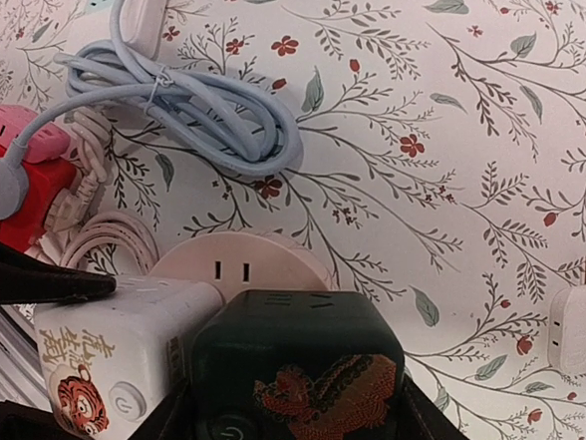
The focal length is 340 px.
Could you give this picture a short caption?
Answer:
Coiled cables and decorated cubes on floral cloth
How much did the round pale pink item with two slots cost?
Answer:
I can't tell its price from a photo.
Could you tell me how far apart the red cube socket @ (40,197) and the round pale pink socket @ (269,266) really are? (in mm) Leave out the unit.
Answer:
149
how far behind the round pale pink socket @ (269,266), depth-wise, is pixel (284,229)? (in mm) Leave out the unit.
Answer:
55
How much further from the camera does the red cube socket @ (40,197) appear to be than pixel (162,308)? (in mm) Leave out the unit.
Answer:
69
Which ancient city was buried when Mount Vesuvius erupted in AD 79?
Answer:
Pompeii was buried by that eruption, along with nearby Herculaneum.
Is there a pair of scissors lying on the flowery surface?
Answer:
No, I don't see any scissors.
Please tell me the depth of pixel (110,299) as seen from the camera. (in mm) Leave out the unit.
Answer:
98
